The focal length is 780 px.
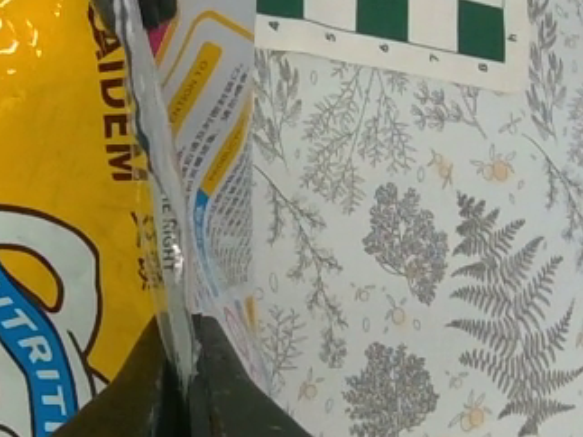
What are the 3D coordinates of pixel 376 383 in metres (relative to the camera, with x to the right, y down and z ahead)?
(0.047, 0.096, 0.459)

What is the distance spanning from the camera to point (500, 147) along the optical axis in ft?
1.714

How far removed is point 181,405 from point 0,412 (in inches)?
3.97

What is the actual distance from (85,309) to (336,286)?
294 mm

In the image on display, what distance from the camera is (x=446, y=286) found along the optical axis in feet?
1.609

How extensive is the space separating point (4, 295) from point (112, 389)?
0.267 ft

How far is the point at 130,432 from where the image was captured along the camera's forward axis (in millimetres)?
86

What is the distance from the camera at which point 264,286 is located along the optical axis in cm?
43.4

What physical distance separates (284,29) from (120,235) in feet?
1.038

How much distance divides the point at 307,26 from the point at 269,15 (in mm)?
25

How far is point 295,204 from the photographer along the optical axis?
0.449 metres

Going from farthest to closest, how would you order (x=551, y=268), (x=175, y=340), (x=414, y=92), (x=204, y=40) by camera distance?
(x=551, y=268) → (x=414, y=92) → (x=204, y=40) → (x=175, y=340)

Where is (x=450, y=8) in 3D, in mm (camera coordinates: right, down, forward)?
(98, -133, 516)

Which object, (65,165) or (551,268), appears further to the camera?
(551,268)

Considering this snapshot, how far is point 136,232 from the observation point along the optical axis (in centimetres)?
16.3

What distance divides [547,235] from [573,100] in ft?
0.320

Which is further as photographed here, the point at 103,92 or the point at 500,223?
the point at 500,223

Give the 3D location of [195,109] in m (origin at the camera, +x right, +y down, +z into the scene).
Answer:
(-0.023, -0.026, 0.184)

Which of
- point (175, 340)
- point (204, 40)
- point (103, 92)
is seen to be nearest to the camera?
point (175, 340)

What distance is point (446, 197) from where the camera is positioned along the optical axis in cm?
49.8

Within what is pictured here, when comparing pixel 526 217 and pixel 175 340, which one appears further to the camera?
pixel 526 217

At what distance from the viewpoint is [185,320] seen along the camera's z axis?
0.133 m

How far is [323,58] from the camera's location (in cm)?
47.1
